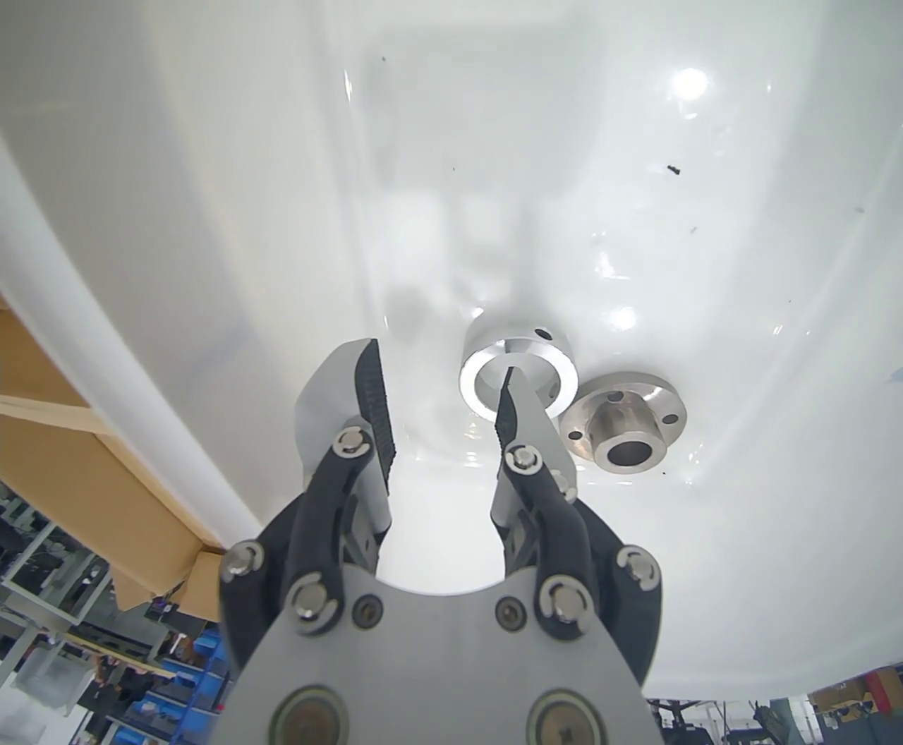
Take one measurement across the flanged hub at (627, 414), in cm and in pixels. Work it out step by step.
Real span ~ 4.7 cm
Edges: (596, 464), (652, 375)
Span in pixels = sqrt((652 - 596)**2 + (464 - 375)**2) = 105 px
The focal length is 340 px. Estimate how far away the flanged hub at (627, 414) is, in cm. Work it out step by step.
Distance = focal length * real span / span in pixels = 340 * 4.7 / 105 = 15.2 cm
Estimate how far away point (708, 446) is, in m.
0.172
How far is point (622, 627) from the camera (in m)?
0.061
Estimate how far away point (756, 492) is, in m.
0.190
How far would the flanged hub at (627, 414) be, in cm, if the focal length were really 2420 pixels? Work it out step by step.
Distance = focal length * real span / span in pixels = 2420 * 4.7 / 105 = 108.3 cm
